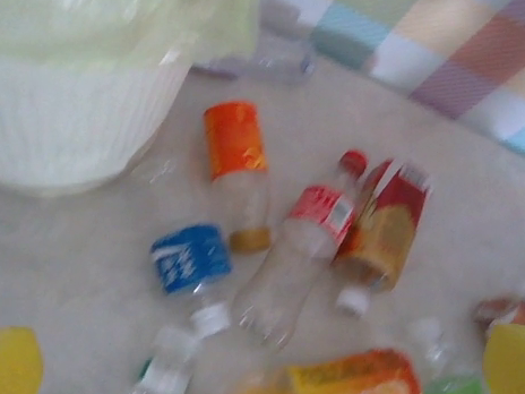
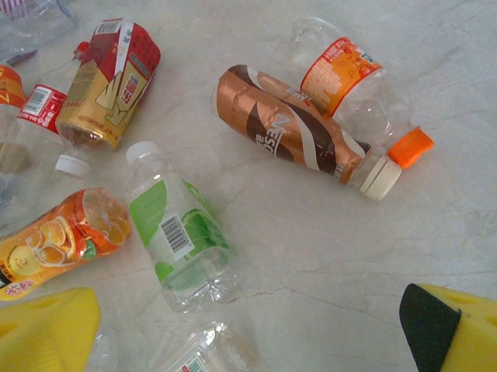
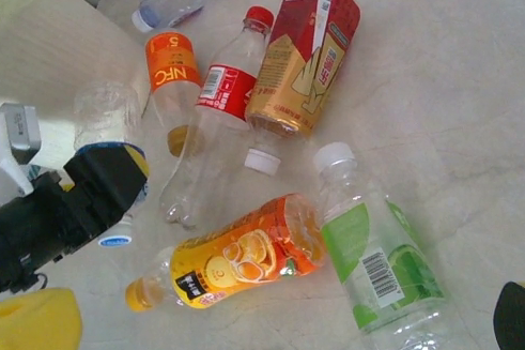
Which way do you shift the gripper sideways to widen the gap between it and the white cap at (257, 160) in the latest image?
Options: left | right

right

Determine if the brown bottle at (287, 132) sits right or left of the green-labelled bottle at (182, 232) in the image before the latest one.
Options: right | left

right

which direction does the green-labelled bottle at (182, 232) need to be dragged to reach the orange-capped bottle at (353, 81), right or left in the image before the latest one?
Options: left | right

right

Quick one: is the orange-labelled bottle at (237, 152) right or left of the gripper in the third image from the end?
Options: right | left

left

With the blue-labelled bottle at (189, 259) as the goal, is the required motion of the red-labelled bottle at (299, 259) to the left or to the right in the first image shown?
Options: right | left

left

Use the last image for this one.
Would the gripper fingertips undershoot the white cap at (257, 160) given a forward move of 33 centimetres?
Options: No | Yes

No

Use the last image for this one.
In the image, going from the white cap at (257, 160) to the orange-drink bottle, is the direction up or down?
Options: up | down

down

